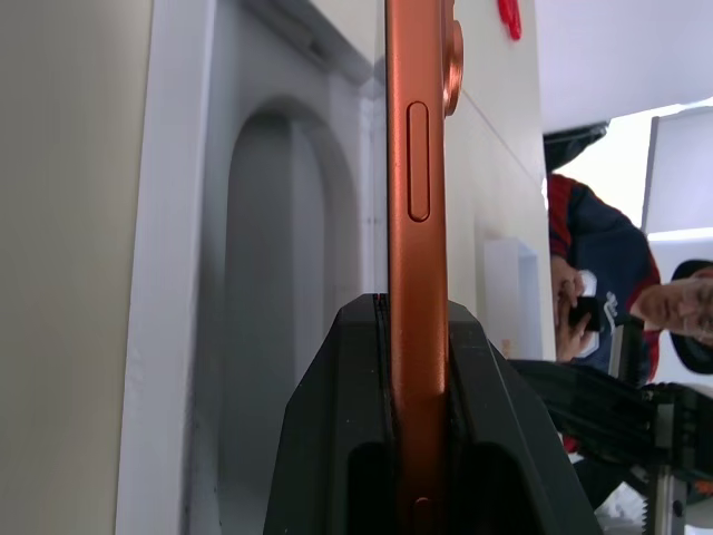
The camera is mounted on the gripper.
<question>Is it more than 2 inches from the camera to the spot at (127, 169)? Format: JSON</question>
<answer>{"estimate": true}</answer>
<question>How far from the camera would you say the spot at (425, 311) is in inches? Format: JSON</question>
<answer>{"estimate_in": 2.5}</answer>
<question>What distance is there between the spot at (421, 299) and the spot at (127, 169) in inches? Format: JSON</question>
<answer>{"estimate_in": 3.1}</answer>
<question>Camera distance of the spot at (396, 279) in inches? Format: JSON</question>
<answer>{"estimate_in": 2.5}</answer>
<question>Determine whether the spot at (301, 308) is positioned farther from the camera than the spot at (421, 299). Format: JSON</question>
<answer>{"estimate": true}</answer>
<question>Is the spot at (693, 397) nearer to the camera than the spot at (318, 365), or the other way round? Format: JSON</question>
<answer>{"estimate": "spot at (318, 365)"}</answer>
<question>Could you tell me how far apart the spot at (425, 311) and the spot at (301, 308) really are in inches? Format: JSON</question>
<answer>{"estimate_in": 3.2}</answer>
<question>How long would a straight line from the spot at (396, 279) to the spot at (318, 365) be in inches? Format: JSON</question>
<answer>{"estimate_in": 0.8}</answer>
